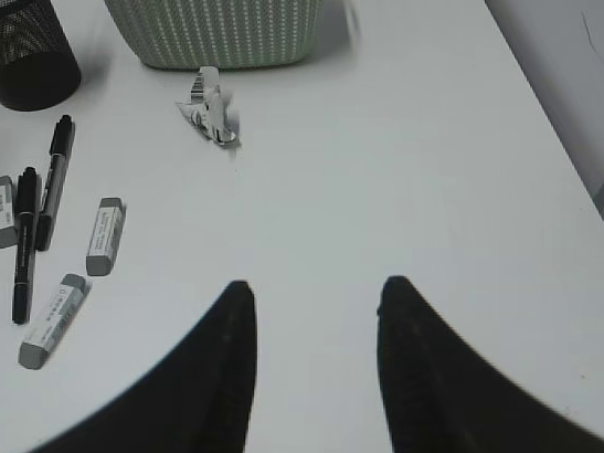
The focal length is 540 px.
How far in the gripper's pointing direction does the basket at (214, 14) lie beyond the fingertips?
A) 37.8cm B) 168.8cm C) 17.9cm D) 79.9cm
A) 37.8cm
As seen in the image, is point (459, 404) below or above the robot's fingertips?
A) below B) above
A) below
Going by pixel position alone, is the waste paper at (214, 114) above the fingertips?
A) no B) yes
B) yes
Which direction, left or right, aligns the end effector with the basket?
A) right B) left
B) left
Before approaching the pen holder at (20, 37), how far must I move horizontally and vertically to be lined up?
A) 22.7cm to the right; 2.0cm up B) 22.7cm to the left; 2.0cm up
B) 22.7cm to the left; 2.0cm up
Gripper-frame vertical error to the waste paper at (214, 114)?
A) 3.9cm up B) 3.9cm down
B) 3.9cm down
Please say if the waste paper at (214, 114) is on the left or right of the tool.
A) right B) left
B) left
